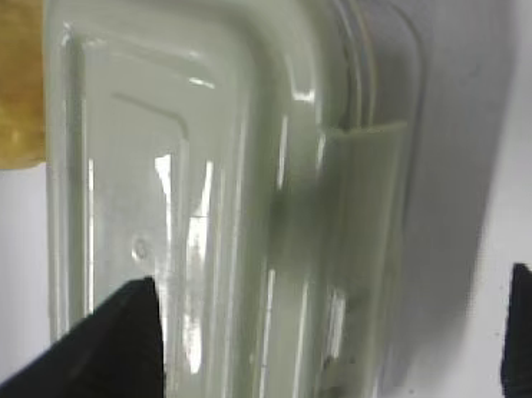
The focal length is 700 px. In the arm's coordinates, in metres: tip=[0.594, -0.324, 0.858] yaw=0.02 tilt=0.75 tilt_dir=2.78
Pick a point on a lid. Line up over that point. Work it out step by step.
Lid: at (225, 218)
Spot straight below the gripper: (518, 242)
Gap right in the image: about -0.038 m
Gap up in the image: about 0.012 m
Image right, in the arm's axes = (cos(yaw), sin(yaw)) = (cos(0.02), sin(0.02)) = (1.000, 0.020)
Image up, in the arm's axes = (-sin(yaw), cos(yaw)) = (-0.020, 1.000)
Move = gap right * image right + gap up * image up = -0.038 * (1.000, 0.020) + 0.012 * (-0.020, 1.000) = (-0.038, 0.011) m
Goal = tip + move = (0.594, -0.324) + (-0.038, 0.011) = (0.556, -0.313) m
Distance to move = sqrt((-0.038)^2 + 0.011^2) = 0.040 m
Lined up before moving (within 0.02 m)? 0.040 >= 0.02, so no
